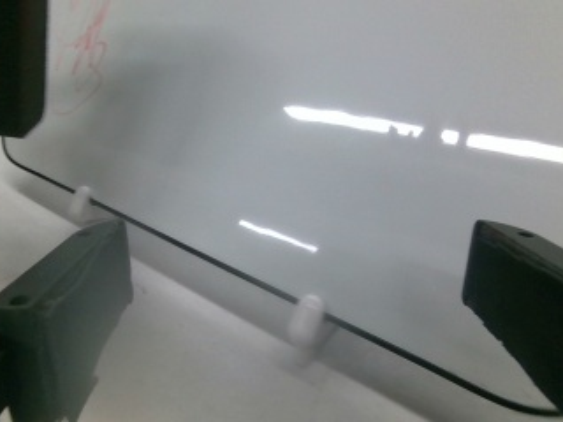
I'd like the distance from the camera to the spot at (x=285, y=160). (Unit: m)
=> 0.182 m
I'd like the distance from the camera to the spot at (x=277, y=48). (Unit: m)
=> 0.193 m
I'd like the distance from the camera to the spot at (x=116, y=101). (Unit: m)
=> 0.241 m
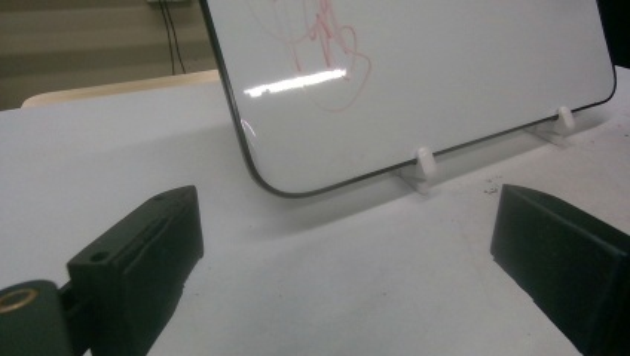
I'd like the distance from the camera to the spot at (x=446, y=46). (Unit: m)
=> 0.254 m
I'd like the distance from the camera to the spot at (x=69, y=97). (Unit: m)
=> 0.409 m
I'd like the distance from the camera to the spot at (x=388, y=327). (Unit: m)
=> 0.166 m
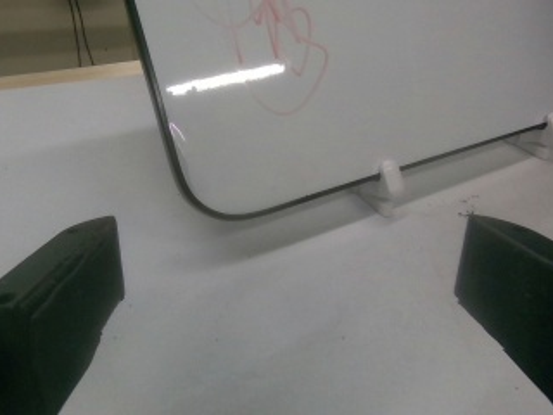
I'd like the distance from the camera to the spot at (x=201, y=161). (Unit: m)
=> 0.186 m
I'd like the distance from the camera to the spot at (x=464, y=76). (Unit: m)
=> 0.265 m
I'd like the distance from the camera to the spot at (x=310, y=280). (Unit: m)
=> 0.201 m
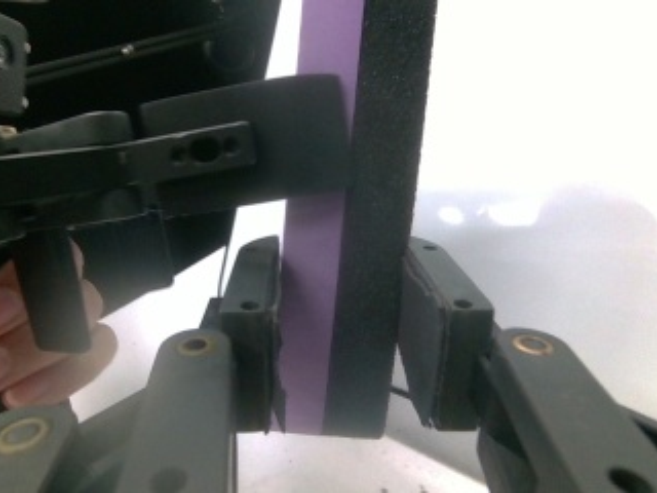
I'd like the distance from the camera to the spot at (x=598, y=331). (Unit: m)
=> 0.150 m
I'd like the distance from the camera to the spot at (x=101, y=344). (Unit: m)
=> 0.137 m
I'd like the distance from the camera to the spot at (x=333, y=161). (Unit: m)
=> 0.092 m
